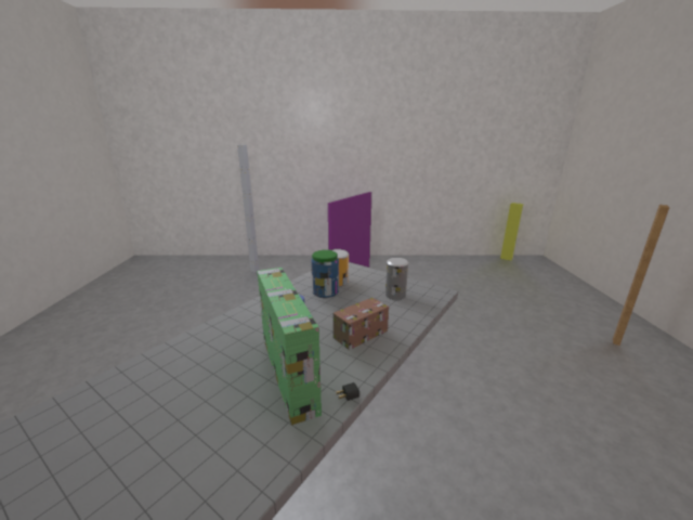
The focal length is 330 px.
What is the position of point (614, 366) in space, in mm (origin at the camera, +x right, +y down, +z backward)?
(1753, 698, -2191)

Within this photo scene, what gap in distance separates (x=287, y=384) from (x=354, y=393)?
5.84 inches

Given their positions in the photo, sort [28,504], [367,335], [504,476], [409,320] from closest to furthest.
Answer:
[28,504]
[367,335]
[409,320]
[504,476]

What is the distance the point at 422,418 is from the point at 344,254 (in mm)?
1171

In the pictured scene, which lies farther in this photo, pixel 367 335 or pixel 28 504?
pixel 367 335

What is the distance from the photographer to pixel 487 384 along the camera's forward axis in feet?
6.679

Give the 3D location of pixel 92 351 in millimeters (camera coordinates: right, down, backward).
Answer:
(-1753, 632, -2312)

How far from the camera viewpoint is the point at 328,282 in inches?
40.73

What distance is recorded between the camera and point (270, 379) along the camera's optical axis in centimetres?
71.5

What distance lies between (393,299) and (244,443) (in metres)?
0.603

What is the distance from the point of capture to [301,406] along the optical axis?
1.963 feet

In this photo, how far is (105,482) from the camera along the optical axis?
0.506 meters

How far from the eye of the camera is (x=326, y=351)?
2.646ft

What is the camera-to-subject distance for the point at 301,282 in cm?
117.0

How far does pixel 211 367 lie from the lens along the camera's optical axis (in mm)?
750

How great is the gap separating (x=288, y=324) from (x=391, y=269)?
51.6cm

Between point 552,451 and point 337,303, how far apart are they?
4.643 feet

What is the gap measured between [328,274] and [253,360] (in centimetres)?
35.1

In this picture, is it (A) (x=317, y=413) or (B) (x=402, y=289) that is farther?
(B) (x=402, y=289)

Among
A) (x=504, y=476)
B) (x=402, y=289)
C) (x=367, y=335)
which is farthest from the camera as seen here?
(x=504, y=476)

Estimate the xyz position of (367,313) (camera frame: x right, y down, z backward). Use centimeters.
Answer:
(5.2, 13.2, -82.5)

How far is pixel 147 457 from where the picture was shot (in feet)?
1.787

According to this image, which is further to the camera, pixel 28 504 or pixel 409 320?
pixel 409 320
